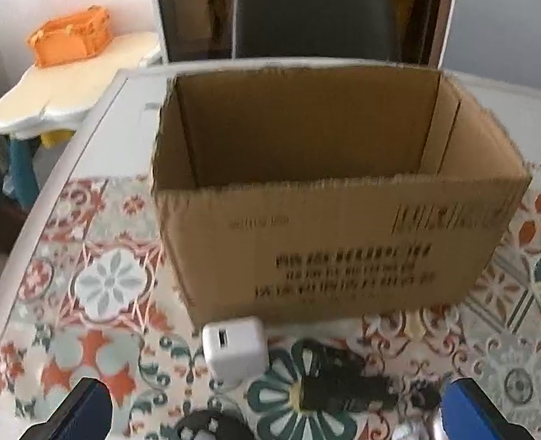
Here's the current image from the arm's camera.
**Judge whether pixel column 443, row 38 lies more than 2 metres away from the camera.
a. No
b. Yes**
a

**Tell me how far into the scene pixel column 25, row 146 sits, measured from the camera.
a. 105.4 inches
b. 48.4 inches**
b

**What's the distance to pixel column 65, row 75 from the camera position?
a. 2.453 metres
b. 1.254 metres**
b

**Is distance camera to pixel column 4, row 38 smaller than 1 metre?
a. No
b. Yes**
a

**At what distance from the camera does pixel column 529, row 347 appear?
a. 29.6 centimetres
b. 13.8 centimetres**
a

